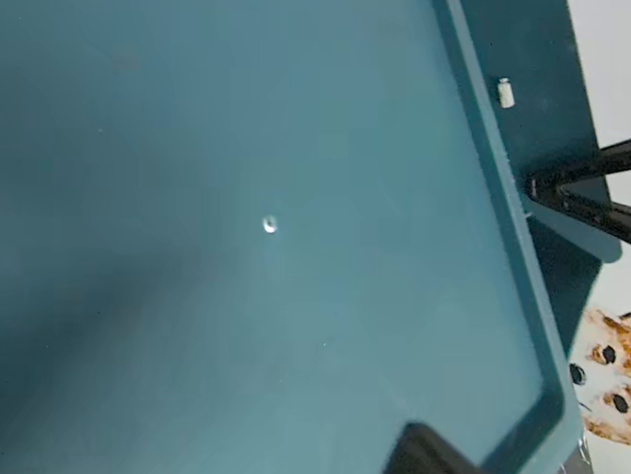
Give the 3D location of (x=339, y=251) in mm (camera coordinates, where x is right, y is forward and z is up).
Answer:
(4, 169, -3)

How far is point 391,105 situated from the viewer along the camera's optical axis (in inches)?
7.51

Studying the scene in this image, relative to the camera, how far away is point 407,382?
0.184 metres

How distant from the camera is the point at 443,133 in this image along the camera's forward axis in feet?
0.687

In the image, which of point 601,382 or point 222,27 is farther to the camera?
point 601,382

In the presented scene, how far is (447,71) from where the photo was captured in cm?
21.5

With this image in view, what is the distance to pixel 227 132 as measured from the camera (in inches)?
5.69

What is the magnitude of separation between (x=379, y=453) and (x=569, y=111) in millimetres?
262

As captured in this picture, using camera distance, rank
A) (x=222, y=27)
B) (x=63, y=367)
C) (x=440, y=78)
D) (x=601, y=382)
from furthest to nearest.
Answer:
(x=601, y=382) → (x=440, y=78) → (x=222, y=27) → (x=63, y=367)

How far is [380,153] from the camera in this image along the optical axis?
0.607 feet

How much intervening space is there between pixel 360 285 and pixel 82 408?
3.16 inches

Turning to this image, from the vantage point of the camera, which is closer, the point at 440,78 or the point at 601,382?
the point at 440,78

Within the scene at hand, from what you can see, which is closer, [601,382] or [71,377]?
[71,377]

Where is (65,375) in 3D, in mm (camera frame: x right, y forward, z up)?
(-46, 114, -25)

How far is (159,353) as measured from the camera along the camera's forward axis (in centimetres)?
13.0

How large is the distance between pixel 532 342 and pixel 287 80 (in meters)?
0.116

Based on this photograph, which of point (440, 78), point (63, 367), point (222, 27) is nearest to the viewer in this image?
point (63, 367)

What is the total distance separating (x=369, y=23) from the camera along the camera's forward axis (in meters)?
0.188

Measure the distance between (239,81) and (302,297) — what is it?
50mm

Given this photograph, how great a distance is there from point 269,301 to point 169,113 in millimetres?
47

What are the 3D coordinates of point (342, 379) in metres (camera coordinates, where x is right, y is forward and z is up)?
(0.004, 0.166, -0.031)

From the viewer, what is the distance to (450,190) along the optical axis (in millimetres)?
209
